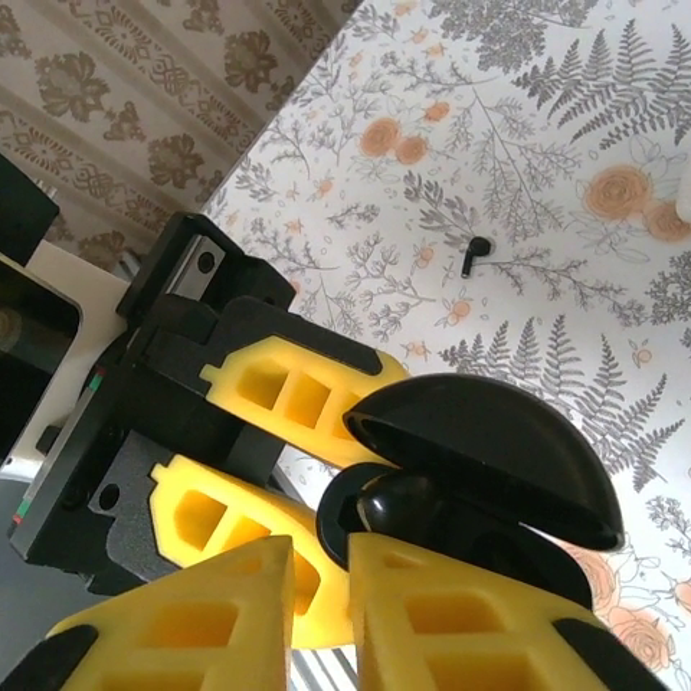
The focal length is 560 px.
* **gripper-frame offset to the lid seen at 504,449 (m; use signs: + is right and down and forward):** 0.03, -0.02, 0.00
